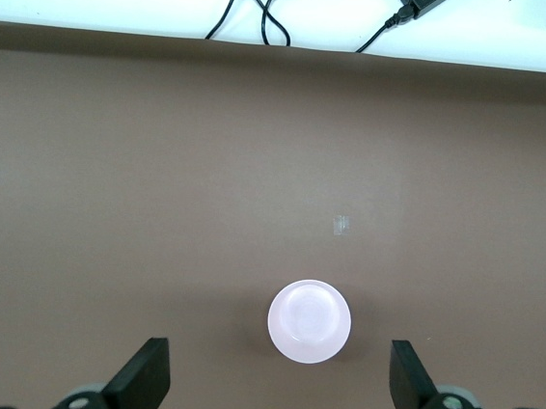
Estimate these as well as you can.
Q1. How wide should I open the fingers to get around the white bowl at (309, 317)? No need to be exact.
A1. 0.12 m

